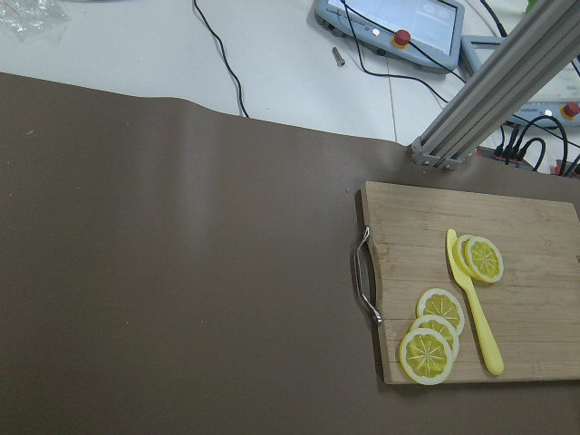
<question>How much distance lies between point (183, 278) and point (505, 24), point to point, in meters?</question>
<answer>0.973 meters</answer>
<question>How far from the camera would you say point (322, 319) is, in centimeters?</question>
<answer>45.5 centimeters</answer>
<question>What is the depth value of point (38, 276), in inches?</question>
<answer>15.7 inches</answer>
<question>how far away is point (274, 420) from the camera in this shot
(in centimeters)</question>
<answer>40.0 centimeters</answer>
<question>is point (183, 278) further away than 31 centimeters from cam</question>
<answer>yes</answer>
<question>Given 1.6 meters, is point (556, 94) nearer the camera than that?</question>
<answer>yes</answer>
